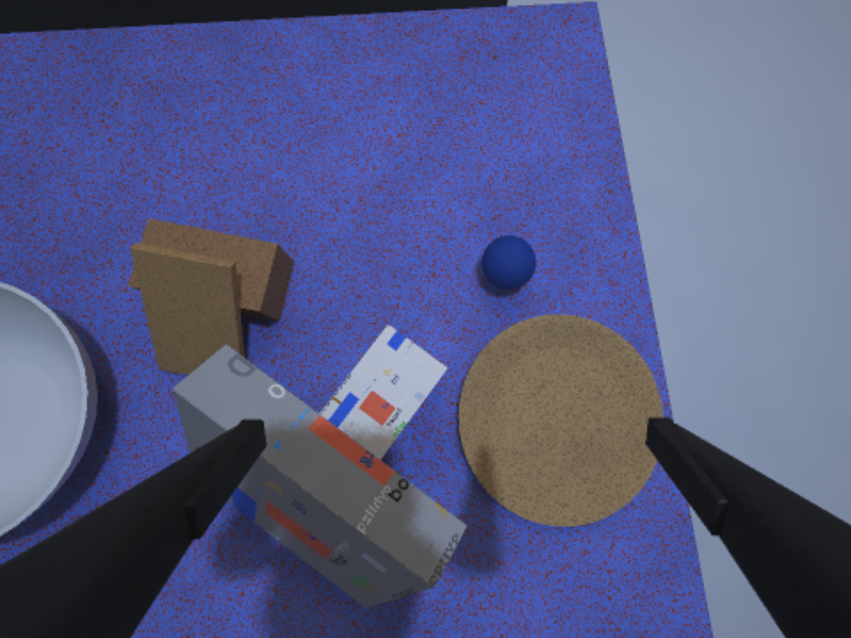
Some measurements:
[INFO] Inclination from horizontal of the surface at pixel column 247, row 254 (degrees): 0
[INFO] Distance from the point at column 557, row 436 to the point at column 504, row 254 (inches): 5.5
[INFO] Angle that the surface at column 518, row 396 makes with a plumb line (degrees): 90
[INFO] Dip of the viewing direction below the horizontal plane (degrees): 81
